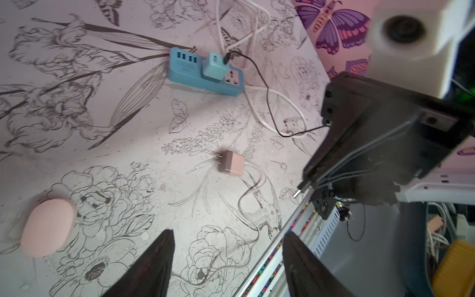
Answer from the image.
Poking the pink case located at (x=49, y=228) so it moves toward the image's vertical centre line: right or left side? left
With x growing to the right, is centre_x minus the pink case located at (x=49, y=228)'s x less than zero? no
